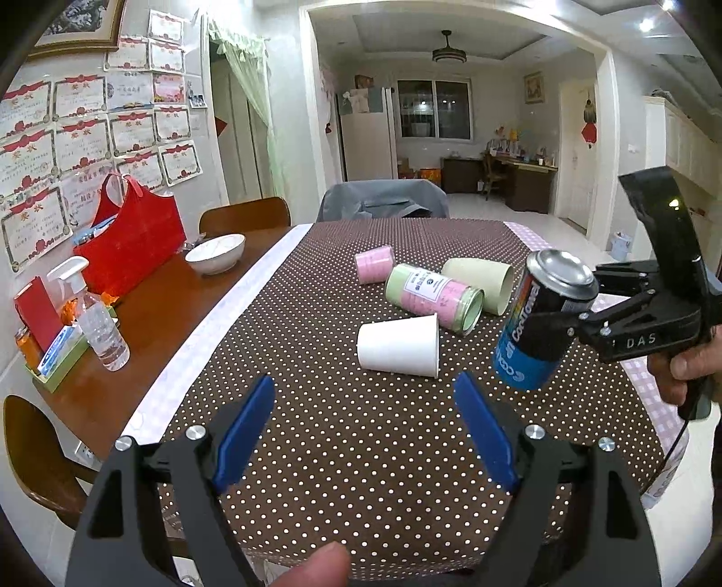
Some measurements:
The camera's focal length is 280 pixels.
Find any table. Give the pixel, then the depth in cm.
(x=361, y=452), 23 centimeters
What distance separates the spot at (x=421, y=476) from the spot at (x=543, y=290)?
about 18 centimeters
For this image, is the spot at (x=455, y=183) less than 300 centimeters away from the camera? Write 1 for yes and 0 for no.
0
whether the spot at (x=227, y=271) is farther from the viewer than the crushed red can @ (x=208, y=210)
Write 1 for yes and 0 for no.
not found
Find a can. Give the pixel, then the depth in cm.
(x=525, y=356), 19 centimeters
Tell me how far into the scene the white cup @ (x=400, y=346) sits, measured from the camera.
about 28 centimeters
